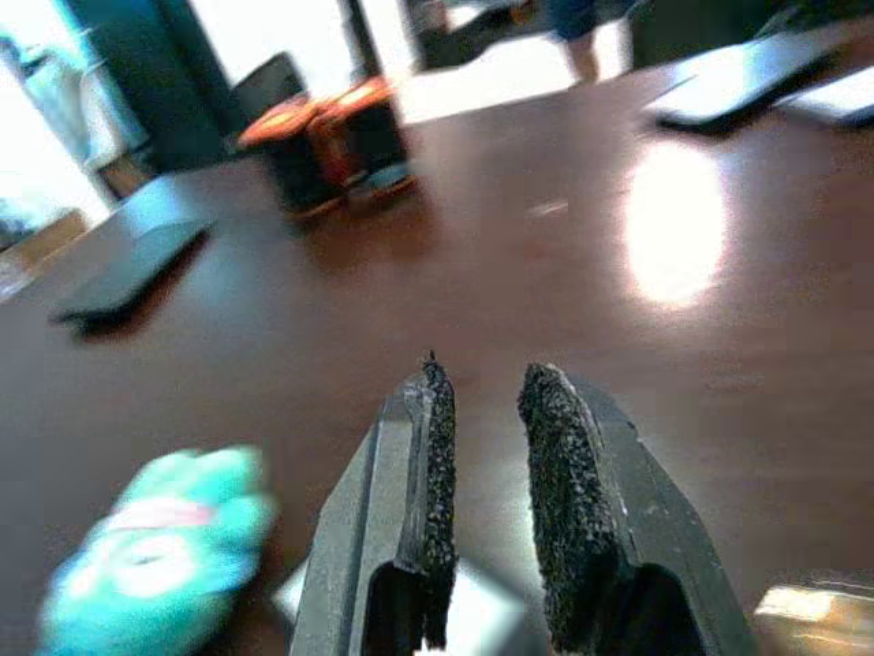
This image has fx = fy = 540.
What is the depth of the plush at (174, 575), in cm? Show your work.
Real size ≈ 5.8 cm
Edge pixels: (105, 517), (226, 618)
Apparent size = sqrt((226 - 105)^2 + (618 - 517)^2) = 158 px
Distance from the camera = focal length * real size / apparent size = 540 * 5.8 / 158 = 19.8 cm
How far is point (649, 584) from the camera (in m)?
0.066
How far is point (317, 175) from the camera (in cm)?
48.6
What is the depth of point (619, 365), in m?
0.243
